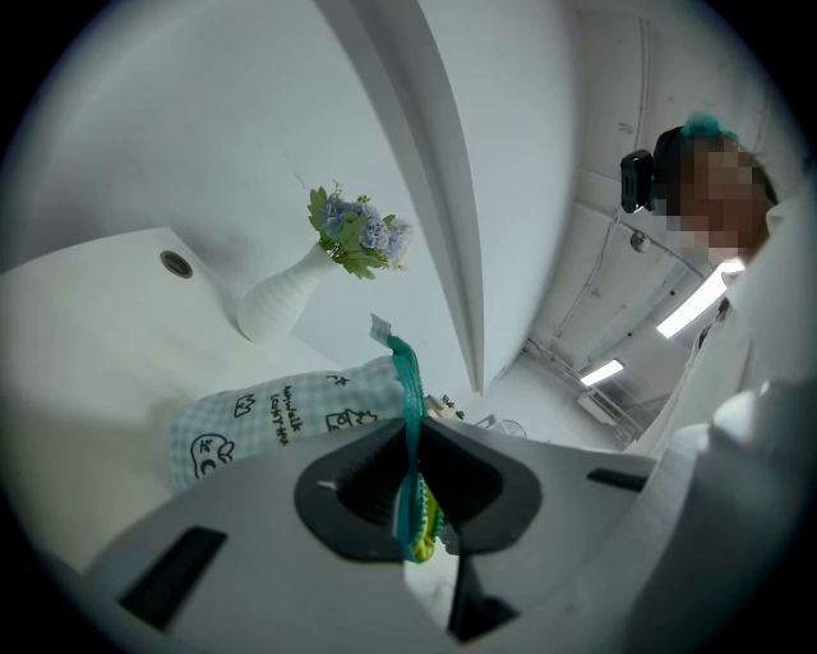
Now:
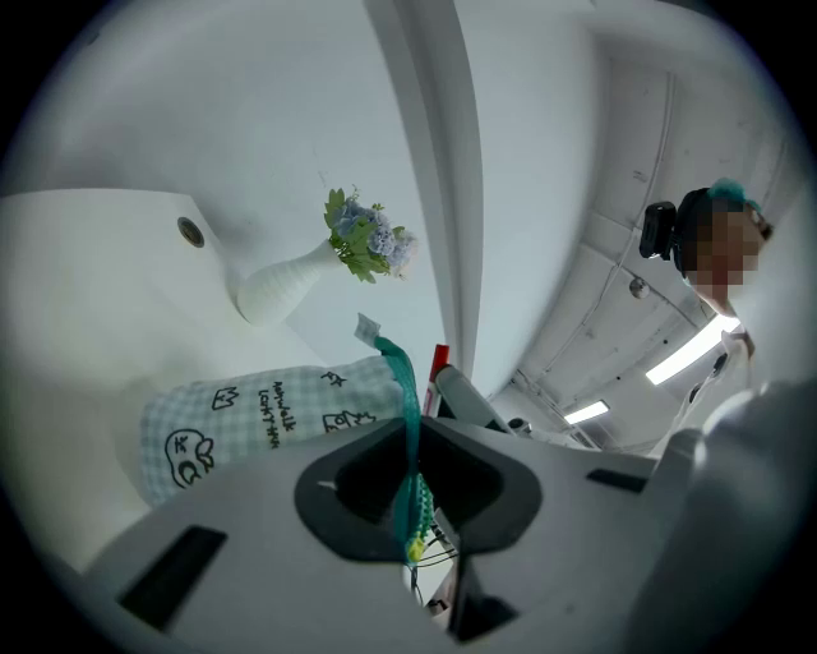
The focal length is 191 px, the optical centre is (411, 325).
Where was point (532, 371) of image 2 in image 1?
[543, 338]
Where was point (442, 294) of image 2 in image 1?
[443, 277]
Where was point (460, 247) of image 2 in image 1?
[453, 226]
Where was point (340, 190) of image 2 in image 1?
[321, 189]
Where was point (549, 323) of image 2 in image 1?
[554, 289]
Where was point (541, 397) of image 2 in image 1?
[555, 363]
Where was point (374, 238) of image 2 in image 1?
[366, 233]
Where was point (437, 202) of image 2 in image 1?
[423, 184]
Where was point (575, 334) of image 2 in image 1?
[581, 296]
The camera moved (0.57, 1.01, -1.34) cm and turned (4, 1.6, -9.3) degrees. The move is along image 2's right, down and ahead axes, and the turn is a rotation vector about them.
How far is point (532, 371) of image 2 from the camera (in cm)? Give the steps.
In image 1: (543, 338)
Lens distortion: too large to triangulate
Estimated depth ≈ 366.1 cm
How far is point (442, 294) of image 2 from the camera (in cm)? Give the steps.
In image 1: (443, 277)
Lens distortion: small
Without the rotation = (443, 277) rotated by (-4, -1.6, 9.3) degrees = (443, 296)
Parallax in y = 296 - 294 = 2 px, too small to triangulate
Estimated depth ≈ 101.6 cm
